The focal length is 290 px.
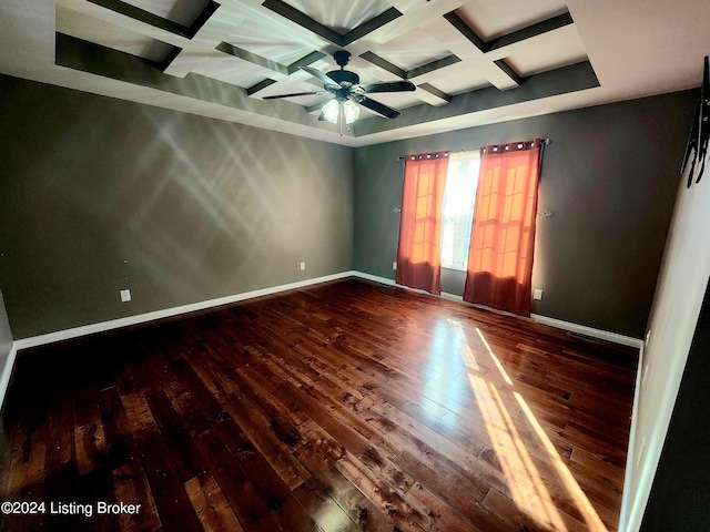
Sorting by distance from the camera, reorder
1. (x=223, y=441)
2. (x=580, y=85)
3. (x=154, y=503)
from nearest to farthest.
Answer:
(x=154, y=503) → (x=223, y=441) → (x=580, y=85)

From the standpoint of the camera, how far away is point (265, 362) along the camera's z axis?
250 centimetres

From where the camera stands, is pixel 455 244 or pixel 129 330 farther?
pixel 455 244

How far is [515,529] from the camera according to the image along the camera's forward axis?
1.25 metres

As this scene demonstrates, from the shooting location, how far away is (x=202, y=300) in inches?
146

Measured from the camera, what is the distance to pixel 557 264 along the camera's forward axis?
10.4 feet

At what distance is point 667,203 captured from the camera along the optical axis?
254cm

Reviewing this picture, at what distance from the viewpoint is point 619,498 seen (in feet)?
4.52

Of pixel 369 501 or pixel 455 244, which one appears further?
pixel 455 244

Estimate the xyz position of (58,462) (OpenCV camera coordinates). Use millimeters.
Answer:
(-1558, 1034, 1526)

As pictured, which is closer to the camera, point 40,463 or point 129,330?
point 40,463

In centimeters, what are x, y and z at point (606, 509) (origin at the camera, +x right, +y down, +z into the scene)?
(115, 112, 133)

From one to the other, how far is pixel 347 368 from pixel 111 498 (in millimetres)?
1549

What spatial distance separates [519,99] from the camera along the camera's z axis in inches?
110

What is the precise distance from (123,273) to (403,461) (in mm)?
3285

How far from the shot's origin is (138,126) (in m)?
3.03

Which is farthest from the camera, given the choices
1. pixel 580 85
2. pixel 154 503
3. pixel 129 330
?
pixel 129 330

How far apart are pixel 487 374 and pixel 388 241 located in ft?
9.36

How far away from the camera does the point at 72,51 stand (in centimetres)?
223

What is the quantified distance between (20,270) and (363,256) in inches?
164

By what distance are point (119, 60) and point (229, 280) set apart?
2.45m

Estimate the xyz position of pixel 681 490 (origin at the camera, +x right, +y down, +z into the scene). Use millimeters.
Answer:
(861, 592, 767)

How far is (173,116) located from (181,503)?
355 cm
